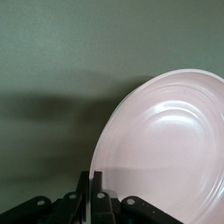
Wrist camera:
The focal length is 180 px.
Quick one: the pink plate located at x=175, y=149 or point x=93, y=184, which is farther out from the camera? Looking at point x=93, y=184 and the pink plate located at x=175, y=149, the one further back is the pink plate located at x=175, y=149.
Quick one: point x=177, y=72 or point x=206, y=49, which is farther out from the camera? Looking at point x=206, y=49 and point x=177, y=72, the one further back is point x=206, y=49.
Quick one: point x=28, y=216 or point x=206, y=106, which is farther out from the camera? Looking at point x=206, y=106 and point x=28, y=216, the one further back is point x=206, y=106.
Quick one: point x=191, y=13 or point x=162, y=144, which is farther out from the camera? Looking at point x=162, y=144 and point x=191, y=13, the one further back is point x=191, y=13.
